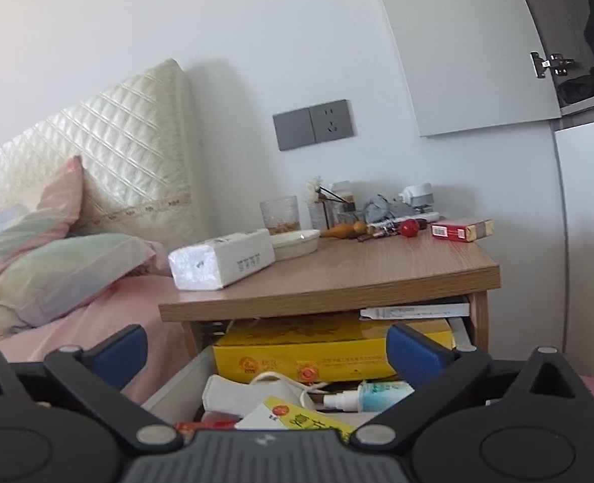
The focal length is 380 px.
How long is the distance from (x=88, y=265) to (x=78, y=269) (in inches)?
0.74

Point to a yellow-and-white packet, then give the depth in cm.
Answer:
(302, 417), 29.2 cm

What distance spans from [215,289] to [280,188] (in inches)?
16.52

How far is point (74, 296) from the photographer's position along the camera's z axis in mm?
503

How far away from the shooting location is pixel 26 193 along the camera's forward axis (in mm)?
802

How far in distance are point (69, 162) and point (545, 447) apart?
0.980 meters

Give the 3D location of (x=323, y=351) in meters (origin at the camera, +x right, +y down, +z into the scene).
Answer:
(0.030, 0.118, 0.390)

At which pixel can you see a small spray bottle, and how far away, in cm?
[367, 392], 34.6 cm

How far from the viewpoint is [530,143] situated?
26.91 inches

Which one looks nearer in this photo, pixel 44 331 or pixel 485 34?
pixel 44 331

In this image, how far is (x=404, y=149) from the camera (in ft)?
2.487

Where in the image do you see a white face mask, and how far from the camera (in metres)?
(241,395), 0.358 metres

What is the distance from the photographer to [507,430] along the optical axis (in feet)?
0.175

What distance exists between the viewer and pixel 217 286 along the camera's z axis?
0.456 m

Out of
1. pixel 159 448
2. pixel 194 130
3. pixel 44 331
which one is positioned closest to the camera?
pixel 159 448

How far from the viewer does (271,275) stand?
1.624ft

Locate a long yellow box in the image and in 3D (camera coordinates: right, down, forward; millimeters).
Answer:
[312, 349], at (17, 116, 392)

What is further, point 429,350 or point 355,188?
point 355,188

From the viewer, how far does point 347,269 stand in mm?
444

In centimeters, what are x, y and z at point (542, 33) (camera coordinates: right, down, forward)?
(55.5, -45.4, 59.9)

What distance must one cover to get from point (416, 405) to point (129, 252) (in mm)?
606
